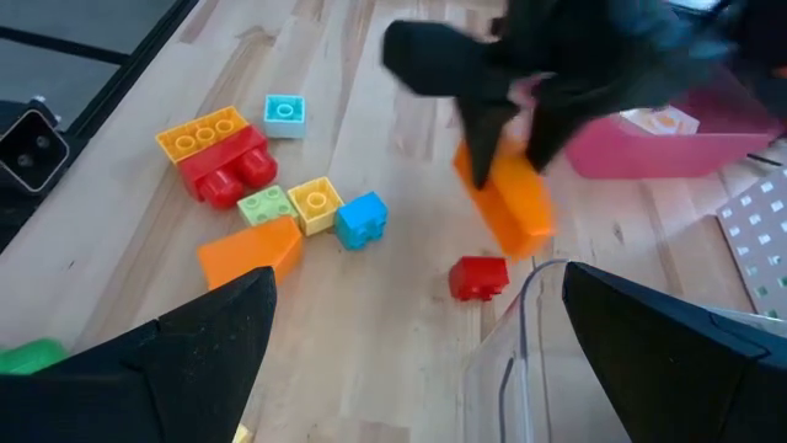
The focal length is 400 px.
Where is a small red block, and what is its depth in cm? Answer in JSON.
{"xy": [477, 277], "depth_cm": 27.1}
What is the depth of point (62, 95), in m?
1.34
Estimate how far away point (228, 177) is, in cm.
28.7
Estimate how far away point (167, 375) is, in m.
0.06
